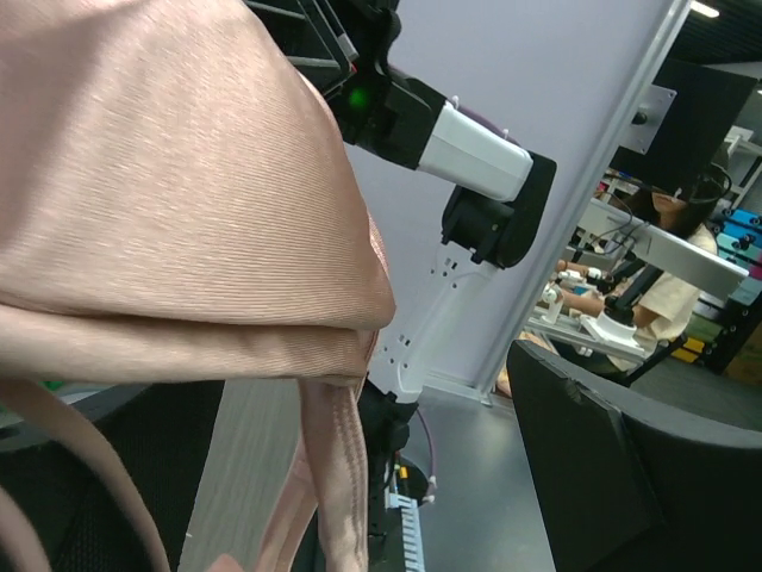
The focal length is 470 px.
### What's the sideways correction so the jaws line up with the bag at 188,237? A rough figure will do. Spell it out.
Left: twenty-three millimetres.

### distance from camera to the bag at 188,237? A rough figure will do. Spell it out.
Sixty-four millimetres.

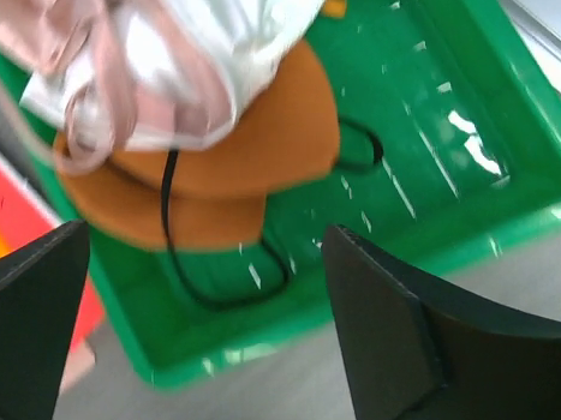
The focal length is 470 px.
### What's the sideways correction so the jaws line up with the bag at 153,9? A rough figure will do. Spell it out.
Left: twenty-nine millimetres.

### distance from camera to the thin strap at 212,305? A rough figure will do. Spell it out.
Three hundred four millimetres.

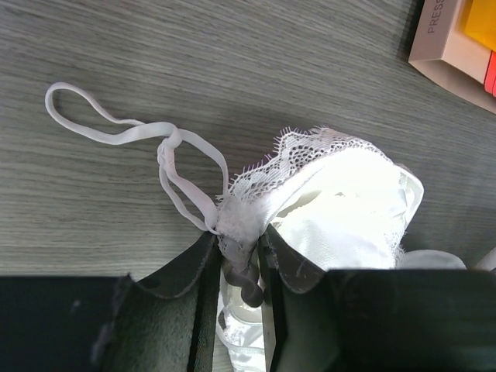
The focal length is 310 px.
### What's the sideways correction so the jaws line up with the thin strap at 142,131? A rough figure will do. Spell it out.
Left: fifty millimetres.

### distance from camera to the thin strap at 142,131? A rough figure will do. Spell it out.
One hundred fifty-four millimetres.

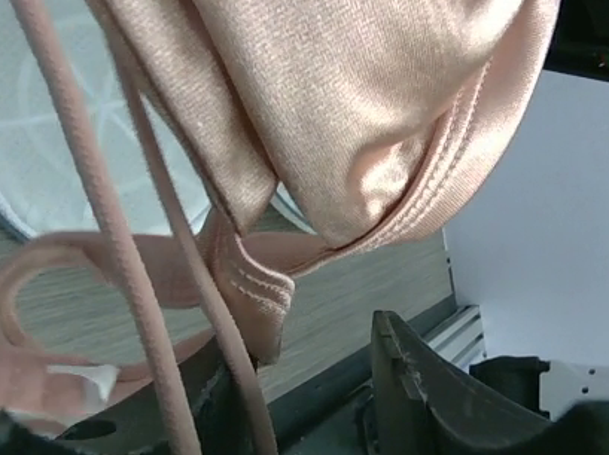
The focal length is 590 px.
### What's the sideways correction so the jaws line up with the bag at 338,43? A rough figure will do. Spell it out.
Right: four millimetres.

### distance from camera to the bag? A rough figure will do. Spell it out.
Eighty-five millimetres.

